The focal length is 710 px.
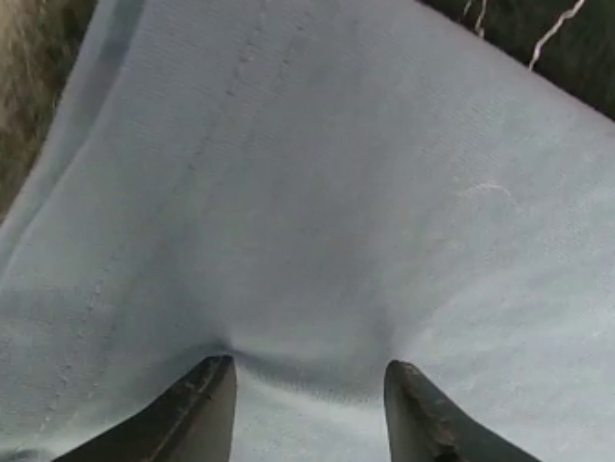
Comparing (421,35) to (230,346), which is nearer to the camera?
(421,35)

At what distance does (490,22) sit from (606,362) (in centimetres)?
9.0

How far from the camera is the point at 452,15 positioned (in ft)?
0.423

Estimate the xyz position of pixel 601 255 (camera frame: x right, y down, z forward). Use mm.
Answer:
(64, 5, 153)

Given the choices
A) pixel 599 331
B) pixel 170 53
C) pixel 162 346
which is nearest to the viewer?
pixel 170 53

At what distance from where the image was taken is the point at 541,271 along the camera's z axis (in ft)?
0.498

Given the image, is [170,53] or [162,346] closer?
[170,53]

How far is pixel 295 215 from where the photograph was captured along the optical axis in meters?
0.133

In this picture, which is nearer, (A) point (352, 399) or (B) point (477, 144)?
(B) point (477, 144)

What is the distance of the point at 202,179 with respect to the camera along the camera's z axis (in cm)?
12.5

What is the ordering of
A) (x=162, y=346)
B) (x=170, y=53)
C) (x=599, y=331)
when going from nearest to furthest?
(x=170, y=53)
(x=162, y=346)
(x=599, y=331)

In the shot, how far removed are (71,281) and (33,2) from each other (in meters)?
0.048

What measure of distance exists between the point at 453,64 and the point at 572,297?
0.064 metres

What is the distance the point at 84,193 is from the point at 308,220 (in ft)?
0.132

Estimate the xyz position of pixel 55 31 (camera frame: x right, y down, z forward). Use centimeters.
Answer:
(-4.0, -3.2, 11.6)

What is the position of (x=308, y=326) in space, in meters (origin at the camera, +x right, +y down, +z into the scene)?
(0.000, 0.020, 0.145)

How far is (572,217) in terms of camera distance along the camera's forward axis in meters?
0.147

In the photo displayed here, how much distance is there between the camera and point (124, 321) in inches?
5.29

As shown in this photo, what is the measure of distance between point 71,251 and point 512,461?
0.083 m

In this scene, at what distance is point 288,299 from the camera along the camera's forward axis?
0.462ft

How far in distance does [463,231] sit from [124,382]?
0.244 feet

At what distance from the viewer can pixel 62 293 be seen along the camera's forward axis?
0.130 meters

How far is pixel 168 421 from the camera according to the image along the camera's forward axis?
0.103 m
